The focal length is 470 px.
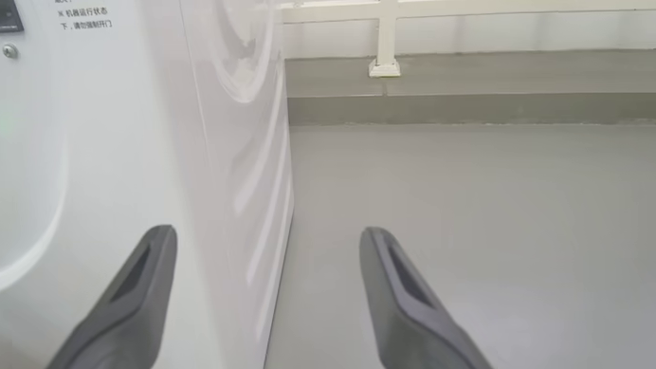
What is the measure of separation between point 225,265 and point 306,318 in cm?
29.0

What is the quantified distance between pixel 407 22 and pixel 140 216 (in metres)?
1.095

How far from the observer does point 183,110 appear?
0.280m

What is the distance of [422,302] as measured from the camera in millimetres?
91

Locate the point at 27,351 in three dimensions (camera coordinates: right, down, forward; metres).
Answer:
(-0.284, 0.159, 0.397)

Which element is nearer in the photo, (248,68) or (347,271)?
(248,68)

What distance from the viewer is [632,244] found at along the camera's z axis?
0.758 m

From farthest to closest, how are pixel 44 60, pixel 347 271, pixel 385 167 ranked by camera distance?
1. pixel 385 167
2. pixel 347 271
3. pixel 44 60

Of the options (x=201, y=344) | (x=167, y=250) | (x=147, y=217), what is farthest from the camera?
(x=201, y=344)

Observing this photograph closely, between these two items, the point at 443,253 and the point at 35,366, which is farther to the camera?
the point at 443,253

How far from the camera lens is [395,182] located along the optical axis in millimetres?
911

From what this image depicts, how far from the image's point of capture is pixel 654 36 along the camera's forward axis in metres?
1.257

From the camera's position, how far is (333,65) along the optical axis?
4.041 ft

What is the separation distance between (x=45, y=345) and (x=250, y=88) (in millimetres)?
312

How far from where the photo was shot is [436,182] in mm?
908

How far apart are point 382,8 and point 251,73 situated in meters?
0.739

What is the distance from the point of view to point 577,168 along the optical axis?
935 millimetres

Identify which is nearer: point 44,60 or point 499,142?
point 44,60

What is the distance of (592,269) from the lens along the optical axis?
28.10 inches

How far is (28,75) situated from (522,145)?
0.943 metres

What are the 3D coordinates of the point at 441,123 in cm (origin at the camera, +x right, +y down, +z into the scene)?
(24.8, -13.6, 110.2)

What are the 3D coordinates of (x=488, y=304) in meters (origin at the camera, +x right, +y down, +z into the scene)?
(0.213, 0.163, 0.660)

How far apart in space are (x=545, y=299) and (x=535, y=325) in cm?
5.2
